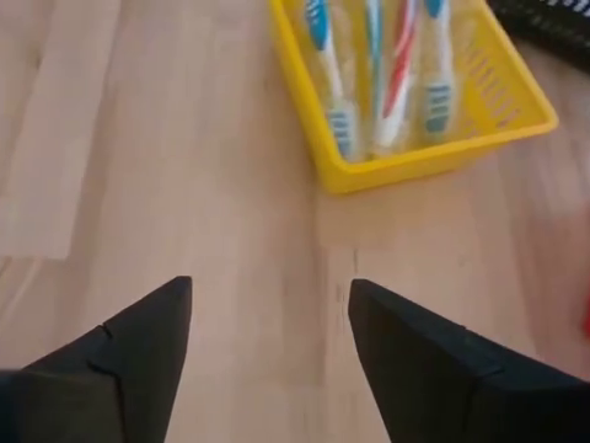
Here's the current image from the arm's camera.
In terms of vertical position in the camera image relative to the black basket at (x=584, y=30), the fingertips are further down.
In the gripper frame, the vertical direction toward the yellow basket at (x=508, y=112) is up.
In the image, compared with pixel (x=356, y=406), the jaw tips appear higher.
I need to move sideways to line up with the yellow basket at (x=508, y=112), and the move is 12.6 cm to the right.
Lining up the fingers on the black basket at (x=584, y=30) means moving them 20.5 cm to the right and 8.2 cm up.
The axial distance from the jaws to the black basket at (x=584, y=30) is 18.1 cm.
